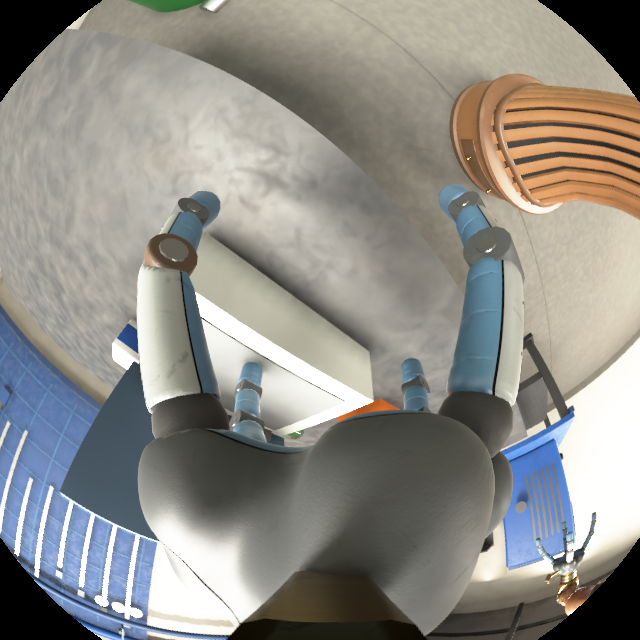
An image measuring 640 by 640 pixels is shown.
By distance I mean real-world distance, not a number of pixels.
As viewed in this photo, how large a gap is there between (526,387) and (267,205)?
6.589 feet

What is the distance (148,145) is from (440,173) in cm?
107.9

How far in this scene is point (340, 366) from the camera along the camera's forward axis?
256 mm

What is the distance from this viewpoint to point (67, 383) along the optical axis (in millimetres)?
916

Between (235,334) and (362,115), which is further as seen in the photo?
(362,115)

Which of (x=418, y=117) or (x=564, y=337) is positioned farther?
(x=564, y=337)

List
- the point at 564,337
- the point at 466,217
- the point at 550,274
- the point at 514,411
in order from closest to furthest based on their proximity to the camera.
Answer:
the point at 466,217 → the point at 514,411 → the point at 550,274 → the point at 564,337

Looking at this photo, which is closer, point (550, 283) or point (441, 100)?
point (441, 100)

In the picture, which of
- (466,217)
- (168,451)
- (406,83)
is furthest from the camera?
(406,83)

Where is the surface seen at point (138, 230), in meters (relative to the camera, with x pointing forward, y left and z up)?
(0.213, 0.225, 0.111)

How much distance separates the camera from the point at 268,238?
0.728ft

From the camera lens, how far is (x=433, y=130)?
67.3cm

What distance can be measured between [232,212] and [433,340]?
0.30 metres

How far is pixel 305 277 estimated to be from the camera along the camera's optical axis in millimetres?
250

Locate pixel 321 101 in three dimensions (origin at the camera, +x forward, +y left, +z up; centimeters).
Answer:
(64.8, -0.6, 88.2)

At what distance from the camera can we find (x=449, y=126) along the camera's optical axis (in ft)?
2.11

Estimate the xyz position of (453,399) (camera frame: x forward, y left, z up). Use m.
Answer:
(0.052, -0.035, -0.021)

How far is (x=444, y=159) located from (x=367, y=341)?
98.6cm

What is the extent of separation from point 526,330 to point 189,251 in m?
2.12

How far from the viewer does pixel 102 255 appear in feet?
0.77

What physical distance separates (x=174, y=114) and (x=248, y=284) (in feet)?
0.66

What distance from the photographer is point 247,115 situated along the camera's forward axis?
0.459ft

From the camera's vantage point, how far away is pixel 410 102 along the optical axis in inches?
23.86
